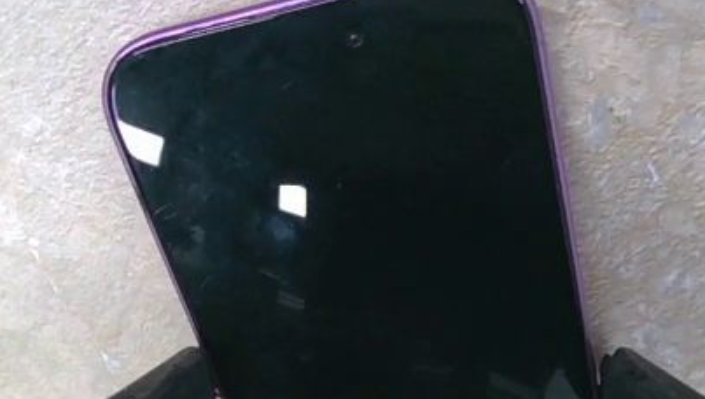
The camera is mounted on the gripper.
Question: How far is the purple-edged phone located at (361, 293) from where the picture was taken? Reply in plain English.
Answer: The picture puts the purple-edged phone located at (361, 293) at a depth of 14.0 centimeters.

Question: Give the depth of the spot at (641, 203) relative to the camera. Reply in plain English.
Answer: In this image, the depth of the spot at (641, 203) is roughly 13.6 centimeters.

Question: From where this photo was taken, how far away is the spot at (576, 312)? Reply in plain English.
Answer: The range from the camera to the spot at (576, 312) is 13.9 centimeters.

Question: Is the spot at (277, 209) more than 7 centimeters from where the picture was taken?
Answer: Yes.

